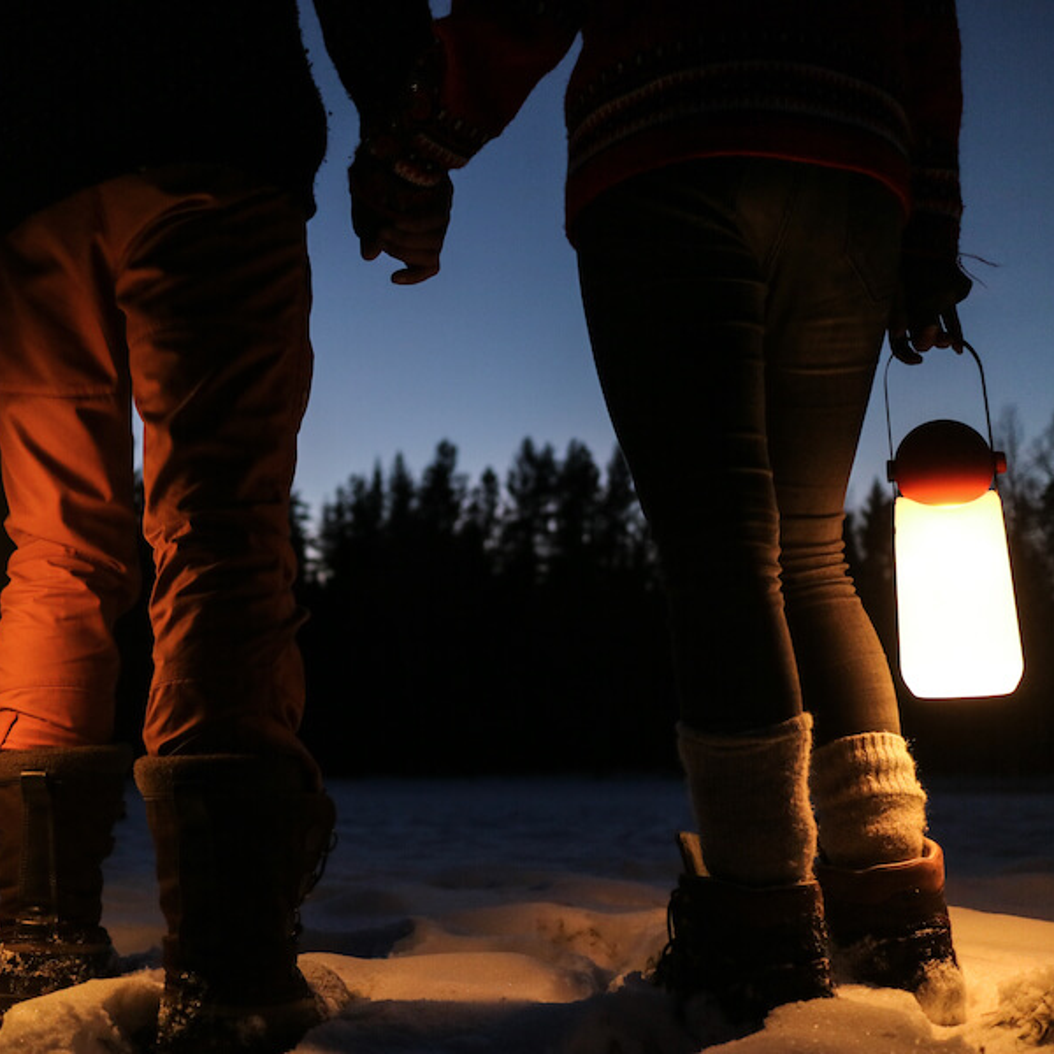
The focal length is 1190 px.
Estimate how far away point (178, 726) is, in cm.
125.2
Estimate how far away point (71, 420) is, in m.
1.477
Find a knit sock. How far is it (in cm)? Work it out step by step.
Pixel: (752, 801)
Edges: (738, 736), (772, 884)
Span in pixels = sqrt((772 - 738)^2 + (884 - 736)^2) = 152 px
Physical span: about 16.0 cm
Distance = focal length * physical span / span in pixels = 1190 * 16.0 / 152 = 125.3 cm
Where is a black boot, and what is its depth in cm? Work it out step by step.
Pixel: (50, 866)
Edges: (39, 993), (60, 750)
Span in pixels = sqrt((60 - 39)^2 + (993 - 750)^2) = 244 px
Physical span: about 29.1 cm
Distance = focal length * physical span / span in pixels = 1190 * 29.1 / 244 = 141.9 cm
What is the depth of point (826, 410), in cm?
145.7
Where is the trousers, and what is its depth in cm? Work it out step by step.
Pixel: (204, 478)
Edges: (146, 747), (157, 173)
Span in pixels = sqrt((157 - 146)^2 + (747 - 173)^2) = 574 px
Physical span: about 65.6 cm
Distance = focal length * physical span / span in pixels = 1190 * 65.6 / 574 = 136.0 cm
